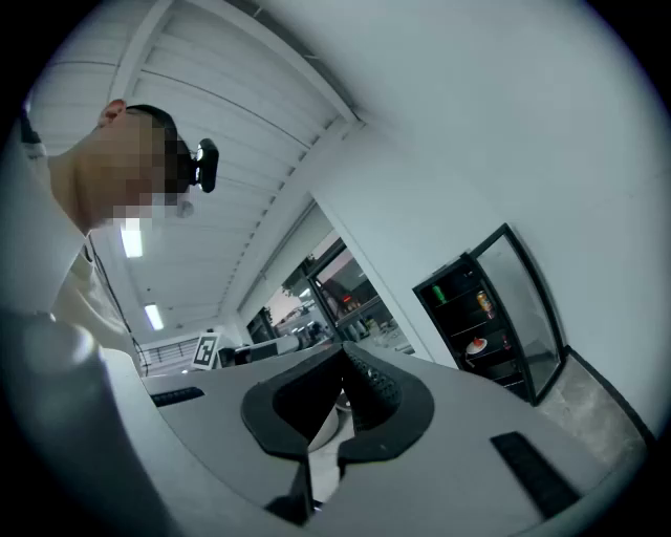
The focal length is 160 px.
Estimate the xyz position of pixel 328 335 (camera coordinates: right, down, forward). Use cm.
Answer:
(-17.1, 90.9, 202.2)

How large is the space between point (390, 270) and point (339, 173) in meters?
1.081

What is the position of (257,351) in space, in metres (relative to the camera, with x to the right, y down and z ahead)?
(-0.118, 0.118, 0.191)

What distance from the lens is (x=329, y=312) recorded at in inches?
76.76

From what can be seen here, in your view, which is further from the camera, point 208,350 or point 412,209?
point 412,209

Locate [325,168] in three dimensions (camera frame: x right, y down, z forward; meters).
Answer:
(-0.173, -1.078, 1.551)

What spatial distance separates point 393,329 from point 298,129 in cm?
236.4

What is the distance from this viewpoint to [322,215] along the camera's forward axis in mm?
1848

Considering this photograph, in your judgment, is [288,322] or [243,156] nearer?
[243,156]

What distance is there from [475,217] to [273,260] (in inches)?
100.92

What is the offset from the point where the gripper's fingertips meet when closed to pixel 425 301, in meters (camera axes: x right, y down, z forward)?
(0.465, 0.134, 0.692)

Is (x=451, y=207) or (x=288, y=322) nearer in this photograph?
(x=451, y=207)

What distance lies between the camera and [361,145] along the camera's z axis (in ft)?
4.322

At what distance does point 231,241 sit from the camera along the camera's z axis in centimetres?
206.5

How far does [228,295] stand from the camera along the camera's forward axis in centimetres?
298.8

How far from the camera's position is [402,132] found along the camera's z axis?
1.005m

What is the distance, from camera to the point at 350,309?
1827 millimetres

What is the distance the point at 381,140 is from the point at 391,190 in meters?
0.542

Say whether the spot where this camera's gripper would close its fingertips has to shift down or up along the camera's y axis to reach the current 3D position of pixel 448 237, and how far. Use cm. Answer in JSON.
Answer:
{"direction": "up", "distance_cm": 26.8}

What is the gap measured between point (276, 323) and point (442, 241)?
9.152ft

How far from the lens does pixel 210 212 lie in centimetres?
148.8

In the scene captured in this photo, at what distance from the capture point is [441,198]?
996 mm

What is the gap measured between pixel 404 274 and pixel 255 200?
190.7 cm

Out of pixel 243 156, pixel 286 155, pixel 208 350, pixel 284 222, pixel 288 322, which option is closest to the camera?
pixel 208 350

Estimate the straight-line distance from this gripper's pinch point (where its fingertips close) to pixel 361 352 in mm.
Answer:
26

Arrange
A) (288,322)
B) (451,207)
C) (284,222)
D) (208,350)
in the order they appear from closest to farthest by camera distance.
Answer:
(208,350)
(451,207)
(284,222)
(288,322)

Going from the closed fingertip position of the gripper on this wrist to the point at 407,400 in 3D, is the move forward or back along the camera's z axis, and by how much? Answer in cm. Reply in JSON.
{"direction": "back", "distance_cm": 5.9}
